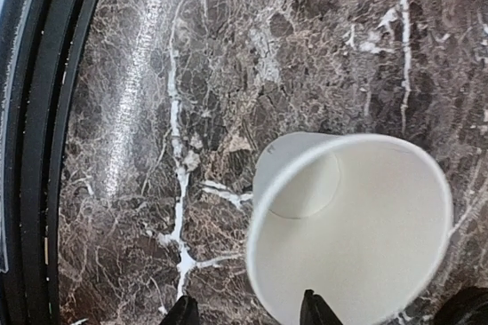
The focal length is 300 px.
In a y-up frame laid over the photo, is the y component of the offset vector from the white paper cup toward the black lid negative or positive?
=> negative
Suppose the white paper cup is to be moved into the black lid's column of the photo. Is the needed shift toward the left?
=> no
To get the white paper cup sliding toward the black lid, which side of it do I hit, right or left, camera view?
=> left
